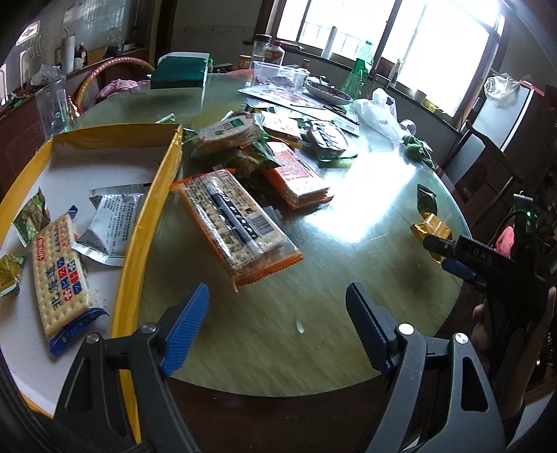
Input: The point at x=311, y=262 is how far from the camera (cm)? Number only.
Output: 22.4
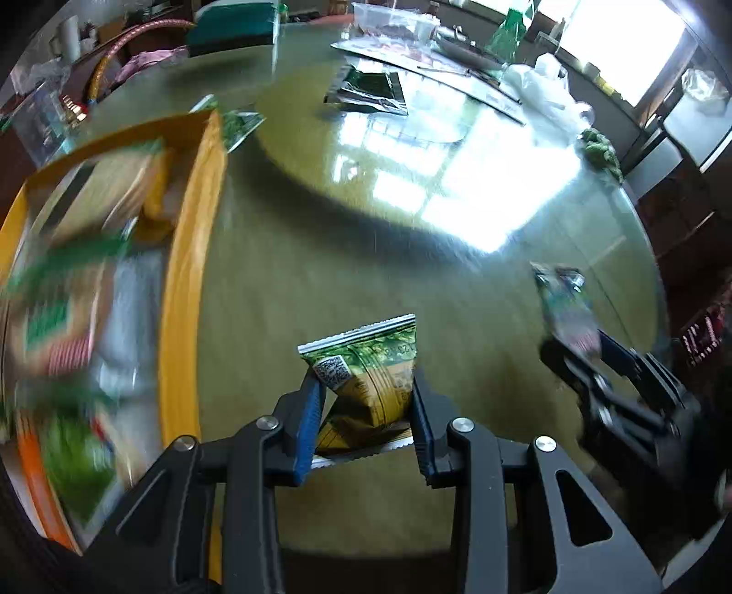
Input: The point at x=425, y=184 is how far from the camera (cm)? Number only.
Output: 20.4
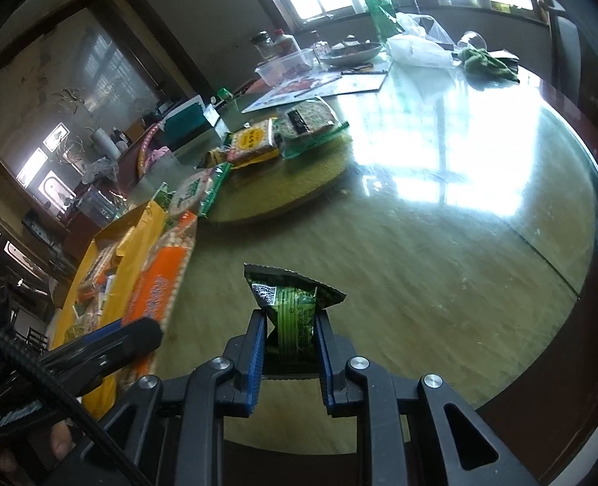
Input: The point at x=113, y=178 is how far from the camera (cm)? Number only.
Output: 107.0
